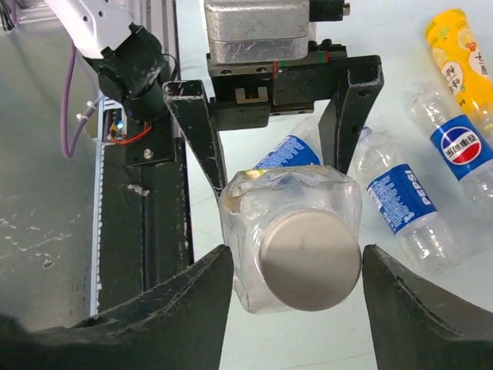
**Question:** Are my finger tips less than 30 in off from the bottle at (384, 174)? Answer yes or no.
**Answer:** Yes

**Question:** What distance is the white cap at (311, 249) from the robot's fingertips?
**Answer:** The fingertips are 1.1 cm from the white cap at (311, 249).

